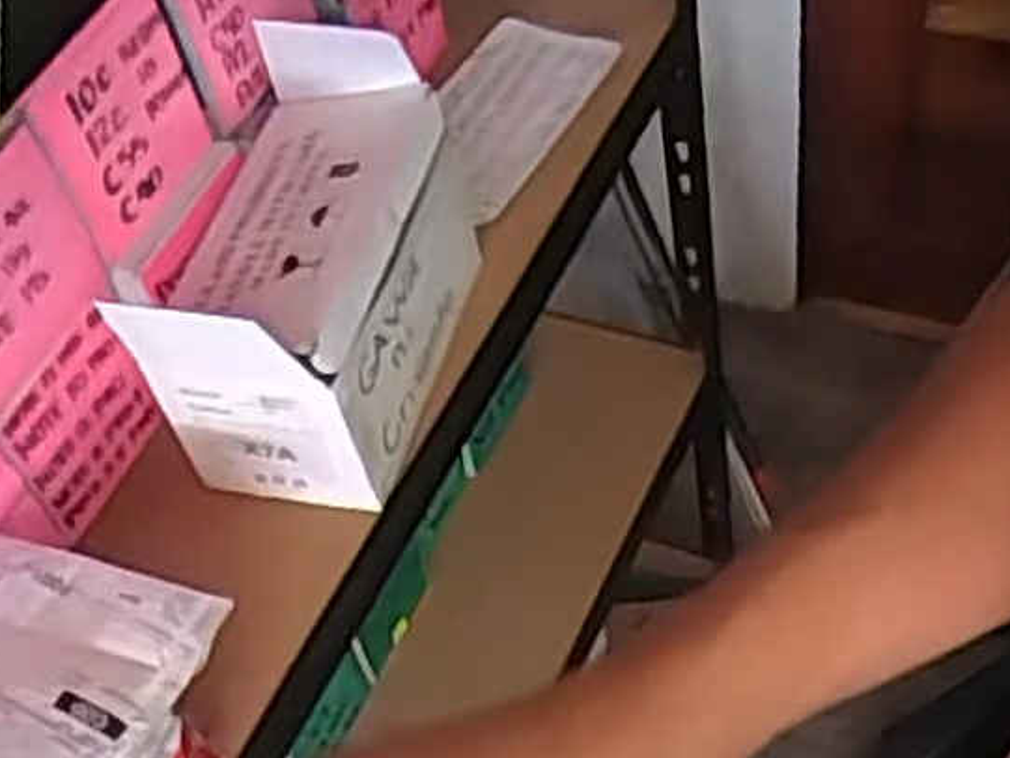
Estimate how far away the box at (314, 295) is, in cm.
69.0
